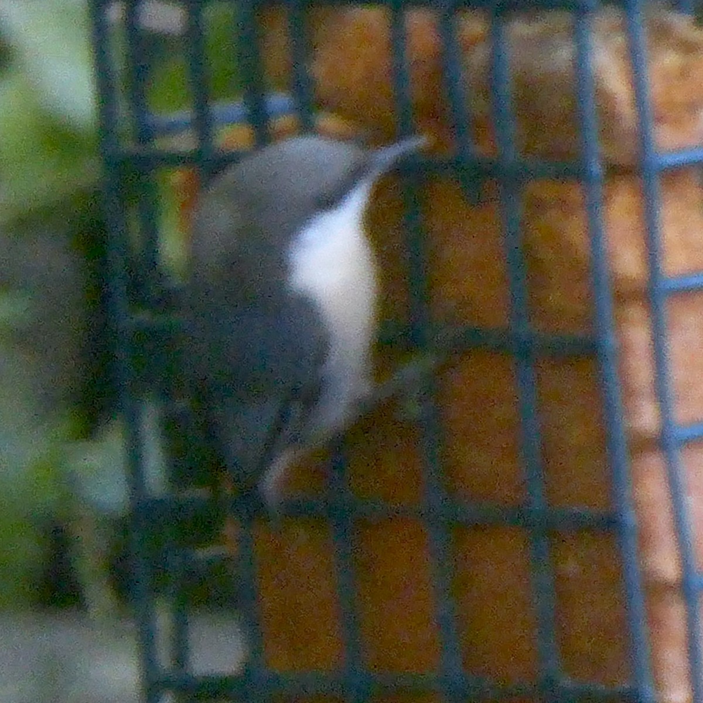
> Estimate the bird located at (285, 301)'s real width, not how big it looks in the image. In millimetres, please. Roughly is fine.
It's about 41 millimetres across.
> what is distance of the bird located at (285, 301) to the camera
In millimetres, please. Roughly is fine.
Approximately 472 millimetres.
